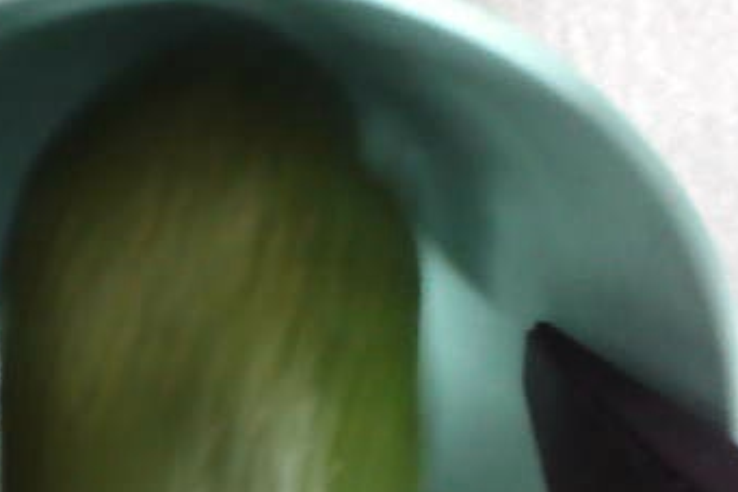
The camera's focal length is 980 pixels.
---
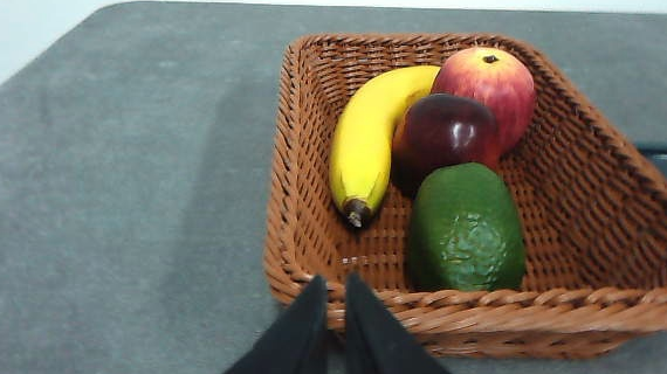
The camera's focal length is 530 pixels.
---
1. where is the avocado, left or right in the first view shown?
Left.
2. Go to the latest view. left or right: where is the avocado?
Right.
